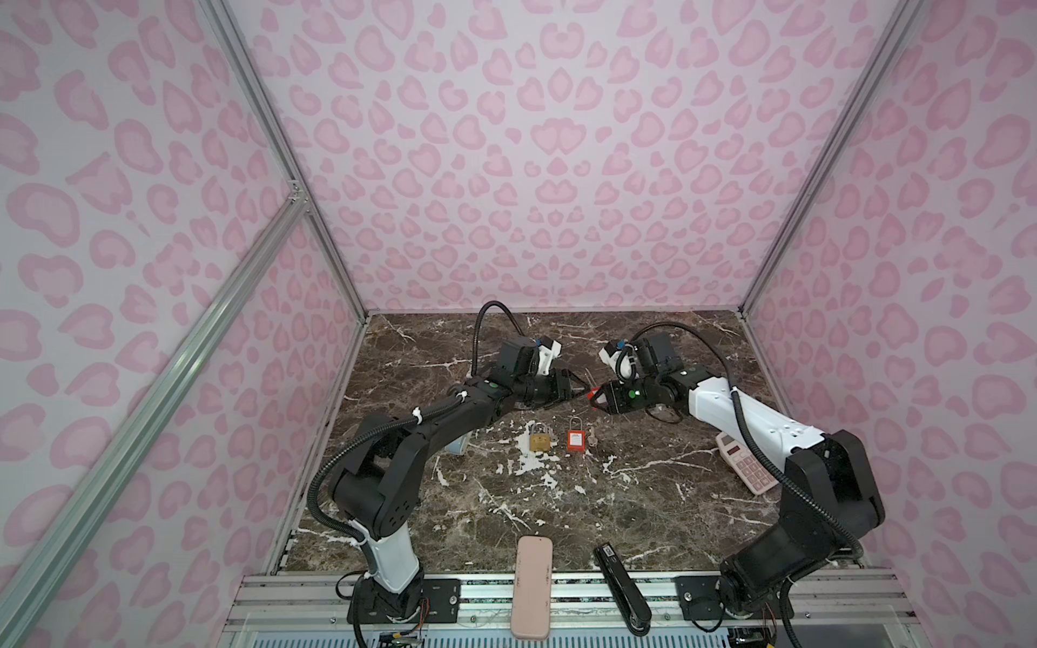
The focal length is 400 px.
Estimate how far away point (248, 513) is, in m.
0.79
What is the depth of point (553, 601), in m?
0.76
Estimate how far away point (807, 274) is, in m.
1.01
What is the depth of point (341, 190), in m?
0.97
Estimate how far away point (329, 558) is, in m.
0.80
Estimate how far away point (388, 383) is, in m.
1.07
